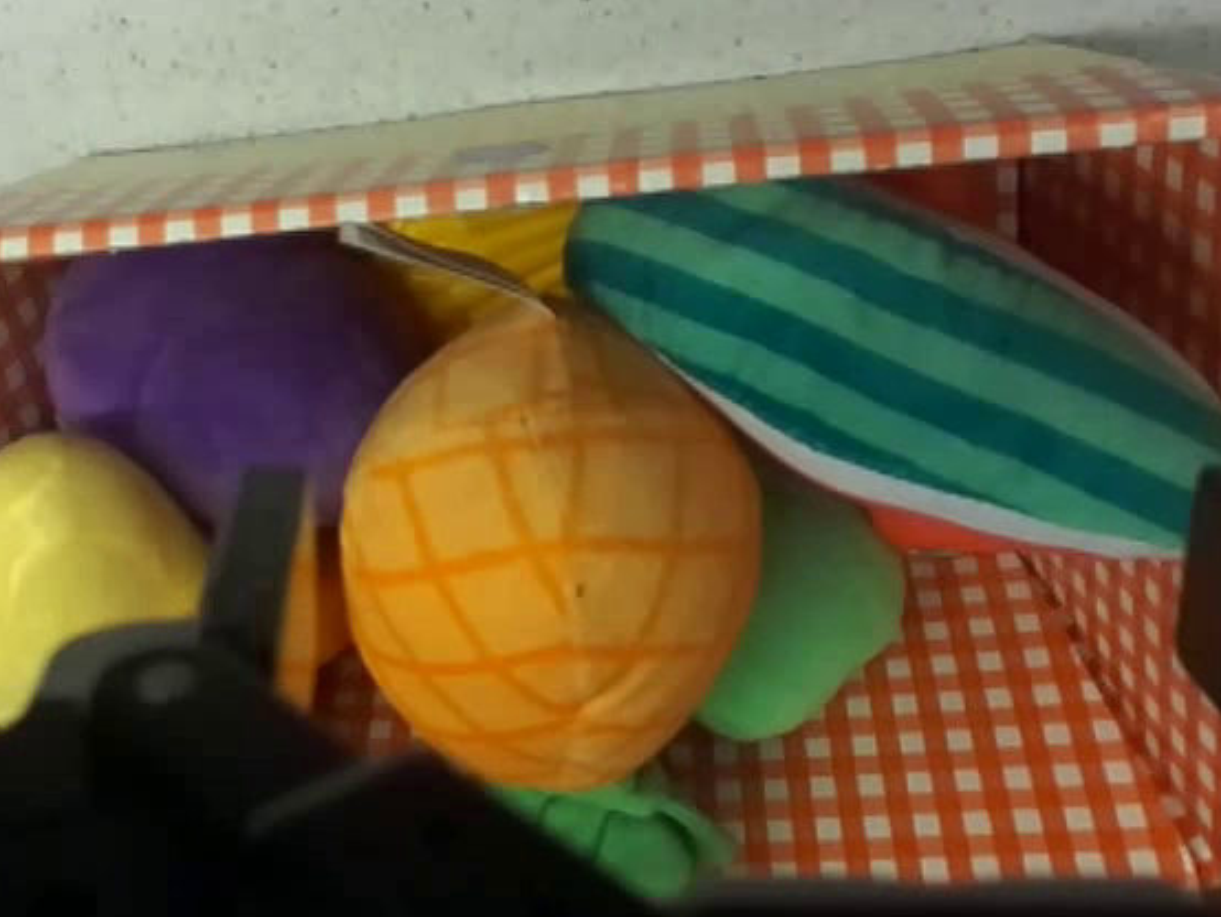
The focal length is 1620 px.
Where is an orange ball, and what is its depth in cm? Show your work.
Pixel: (547, 532)
Endpoints: (368, 434), (720, 669)
Apparent size = sqrt((720 - 368)^2 + (669 - 434)^2) = 423 px
Real size: about 7.8 cm
Distance from the camera = focal length * real size / apparent size = 1620 * 7.8 / 423 = 29.9 cm
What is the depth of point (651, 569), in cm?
28.1
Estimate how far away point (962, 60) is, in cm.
34.5
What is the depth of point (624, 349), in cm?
30.2
